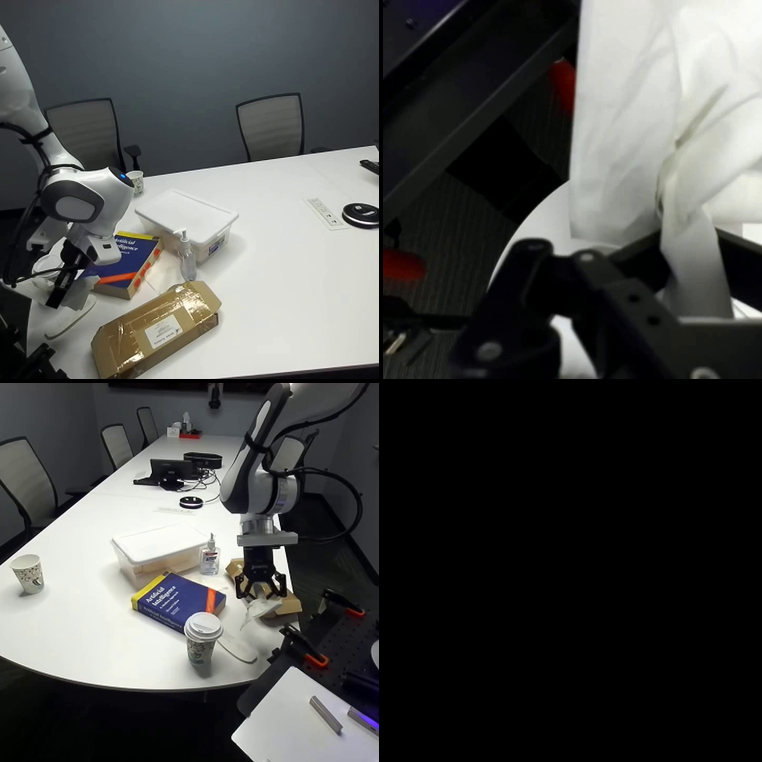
Between the towel @ <666, 110> and the point at <434, 359>, what's the distance?

Approx. 1.20 metres

What is the depth value of the towel @ <666, 110>?

Approx. 0.12 metres

Note to self: check how much farther the point at <400, 152> is from the camera than the point at <659, 123>.

Approx. 0.09 metres

How distant is the point at <400, 152> from the point at <418, 81>?

Approx. 0.04 metres

Checking: how far is the point at <633, 219> from my camera right now?

Approx. 0.13 metres

Depth-wise, which is further back, the point at <418, 81> or the point at <493, 358>?

The point at <418, 81>

